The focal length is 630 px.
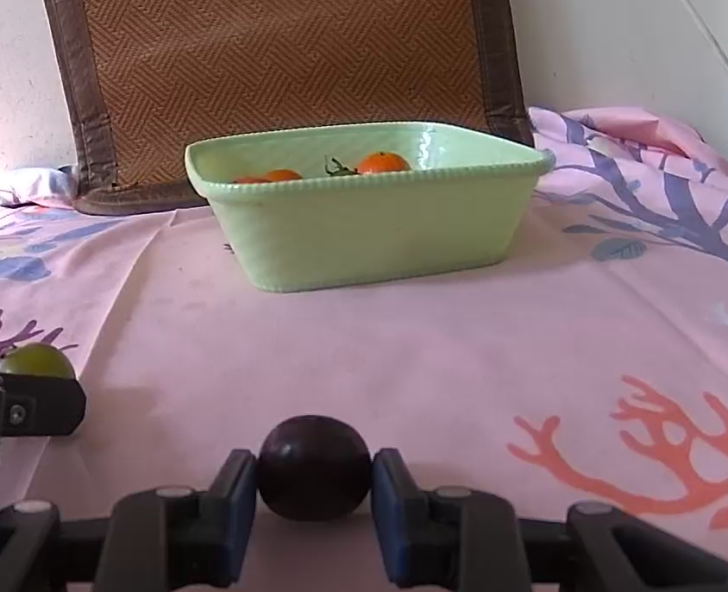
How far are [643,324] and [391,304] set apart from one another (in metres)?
0.099

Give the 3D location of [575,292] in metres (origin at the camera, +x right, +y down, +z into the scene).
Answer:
(0.088, -0.002, 0.259)

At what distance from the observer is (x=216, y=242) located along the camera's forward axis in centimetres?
33.1

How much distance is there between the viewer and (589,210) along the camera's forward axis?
366 mm

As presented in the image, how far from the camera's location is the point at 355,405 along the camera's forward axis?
0.191 meters

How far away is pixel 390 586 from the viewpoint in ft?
0.417

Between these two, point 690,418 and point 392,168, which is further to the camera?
point 392,168

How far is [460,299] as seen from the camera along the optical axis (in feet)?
0.836

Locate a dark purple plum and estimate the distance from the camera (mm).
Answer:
(316, 466), 124 mm

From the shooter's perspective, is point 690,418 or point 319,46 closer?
point 690,418

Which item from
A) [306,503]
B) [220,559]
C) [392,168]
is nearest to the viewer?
[220,559]

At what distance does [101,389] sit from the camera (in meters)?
0.199

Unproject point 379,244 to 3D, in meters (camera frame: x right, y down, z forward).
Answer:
(0.007, -0.021, 0.262)

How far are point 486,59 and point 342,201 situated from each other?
11.44 inches

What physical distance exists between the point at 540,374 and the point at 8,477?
0.164m

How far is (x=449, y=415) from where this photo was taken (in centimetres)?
18.4

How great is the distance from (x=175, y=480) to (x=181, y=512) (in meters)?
0.073

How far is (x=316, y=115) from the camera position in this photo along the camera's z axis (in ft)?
1.588
